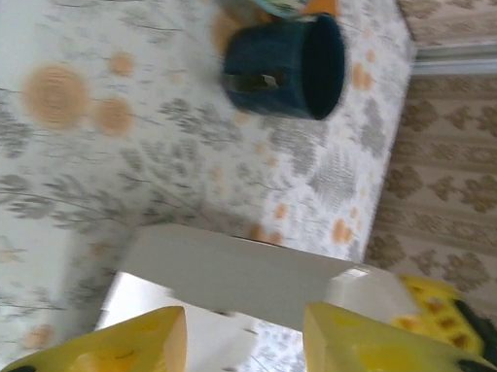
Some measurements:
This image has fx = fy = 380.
longest dimension the dark blue mug
Measure in m. A rough figure will do. Use a full sentence.
From one end to the other, the dark blue mug is roughly 0.11 metres.
Estimate the dark blue mug's real width, not how big it looks in the image. Measure in m. A rough figure will do. Use a full sentence.
The dark blue mug has a width of 0.08 metres.
